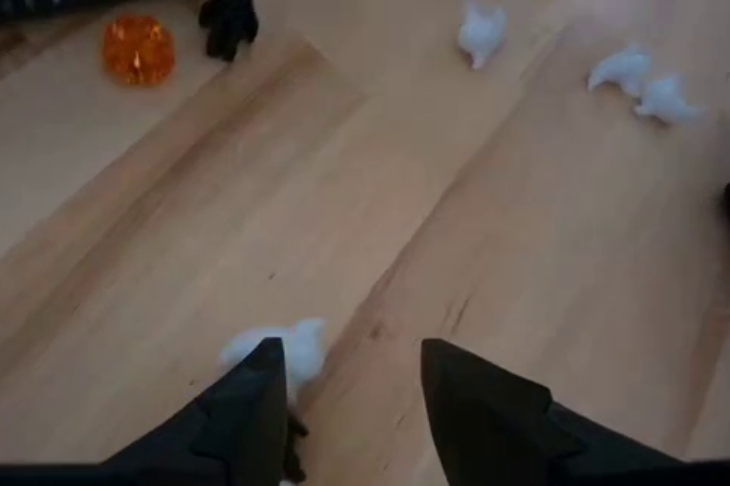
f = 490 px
Which way should the orange ball be pushed to move it toward the nearest side edge of the photo, left or right?
Left
Seen from the wrist camera, if a straight sideways move brings the gripper against the orange ball, which side of the orange ball, left or right, stays untouched?
Left
